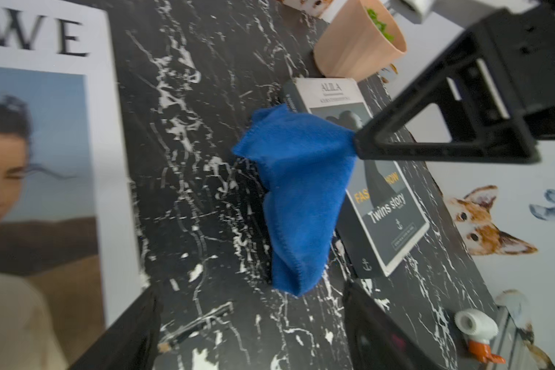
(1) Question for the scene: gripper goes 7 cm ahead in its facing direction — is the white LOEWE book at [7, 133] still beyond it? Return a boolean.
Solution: true
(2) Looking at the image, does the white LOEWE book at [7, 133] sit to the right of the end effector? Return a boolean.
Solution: false
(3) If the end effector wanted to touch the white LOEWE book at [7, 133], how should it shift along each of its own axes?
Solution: 17.7 cm to the left, then 2.4 cm up, then 10.0 cm forward
